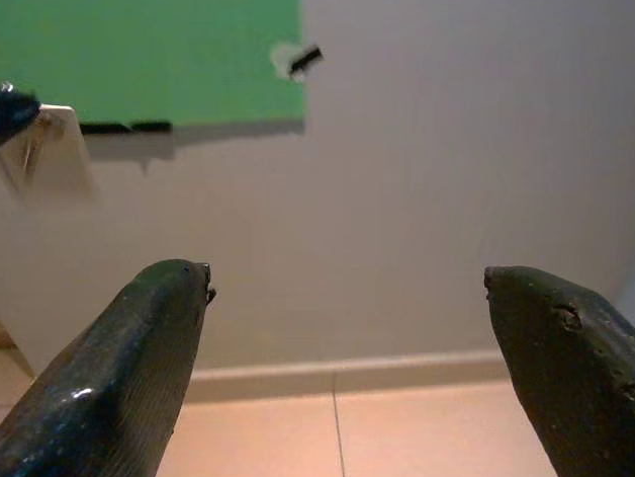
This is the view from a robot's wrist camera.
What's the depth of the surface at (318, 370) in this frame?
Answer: 896 mm
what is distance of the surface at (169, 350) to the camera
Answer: 74 mm
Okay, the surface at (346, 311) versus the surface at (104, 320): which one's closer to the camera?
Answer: the surface at (104, 320)
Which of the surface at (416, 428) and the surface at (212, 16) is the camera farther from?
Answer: the surface at (416, 428)
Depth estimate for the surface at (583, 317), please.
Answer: 68 mm
